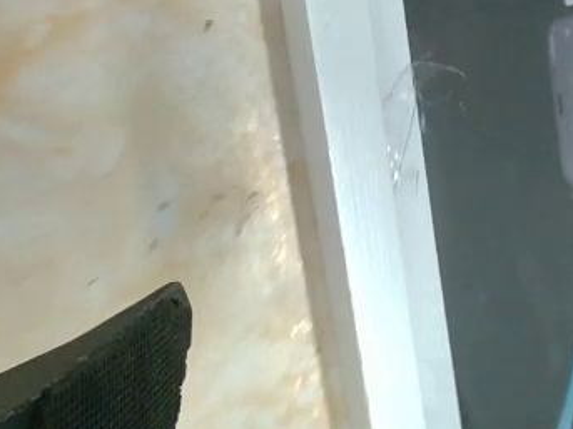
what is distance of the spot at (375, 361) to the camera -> 24.4 centimeters
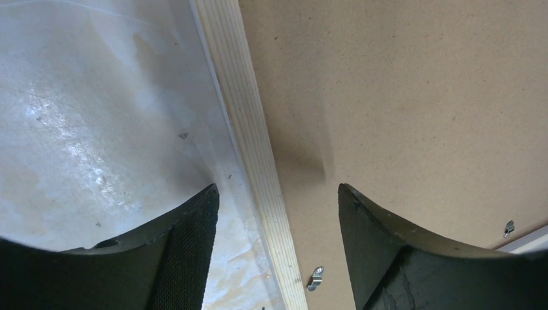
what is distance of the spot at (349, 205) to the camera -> 12.4 centimeters
